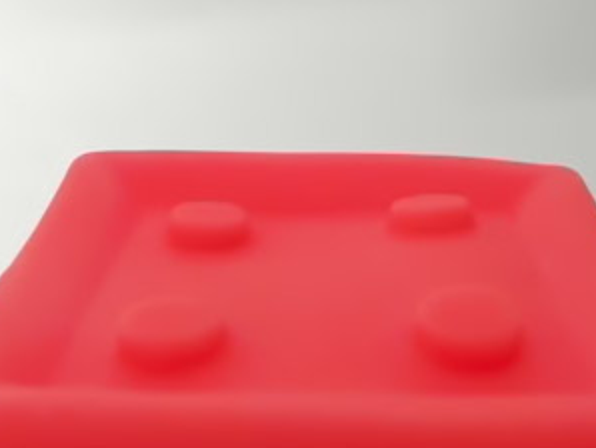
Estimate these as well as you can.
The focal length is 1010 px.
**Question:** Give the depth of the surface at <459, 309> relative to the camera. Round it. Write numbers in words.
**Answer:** three inches

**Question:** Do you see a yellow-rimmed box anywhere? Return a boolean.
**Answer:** false

